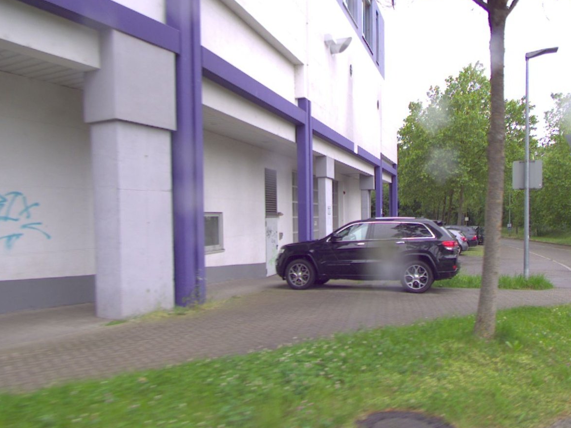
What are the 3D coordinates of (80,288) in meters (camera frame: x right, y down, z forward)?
(-3.87, 1.38, 9.48)

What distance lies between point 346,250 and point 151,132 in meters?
5.48

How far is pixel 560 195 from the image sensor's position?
166ft

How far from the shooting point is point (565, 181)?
145 feet

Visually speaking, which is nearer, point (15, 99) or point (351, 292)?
point (15, 99)

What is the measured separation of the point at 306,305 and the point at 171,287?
7.97 ft

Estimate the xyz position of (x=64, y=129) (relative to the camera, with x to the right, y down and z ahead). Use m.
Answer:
(-4.06, -1.50, 9.35)

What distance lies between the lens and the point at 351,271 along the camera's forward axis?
38.5 ft

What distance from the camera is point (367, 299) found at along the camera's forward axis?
31.5ft

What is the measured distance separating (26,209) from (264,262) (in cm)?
980

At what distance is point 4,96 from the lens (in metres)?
8.48

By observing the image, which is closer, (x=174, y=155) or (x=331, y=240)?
(x=174, y=155)

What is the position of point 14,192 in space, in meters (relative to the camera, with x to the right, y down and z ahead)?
(-4.55, -0.34, 8.57)

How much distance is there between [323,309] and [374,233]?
390 cm

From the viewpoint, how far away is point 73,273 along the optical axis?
943cm

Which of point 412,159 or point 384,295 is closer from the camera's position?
point 384,295

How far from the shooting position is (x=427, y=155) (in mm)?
37892

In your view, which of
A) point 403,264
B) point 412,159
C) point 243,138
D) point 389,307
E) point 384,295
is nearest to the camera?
point 389,307

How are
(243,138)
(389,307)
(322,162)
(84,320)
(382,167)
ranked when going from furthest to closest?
(382,167) > (322,162) > (243,138) > (389,307) > (84,320)

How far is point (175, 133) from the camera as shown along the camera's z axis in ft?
29.1

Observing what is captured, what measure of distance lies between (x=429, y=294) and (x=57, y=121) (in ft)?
26.6

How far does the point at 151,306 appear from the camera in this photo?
819 centimetres

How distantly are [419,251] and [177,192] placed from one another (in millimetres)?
5584
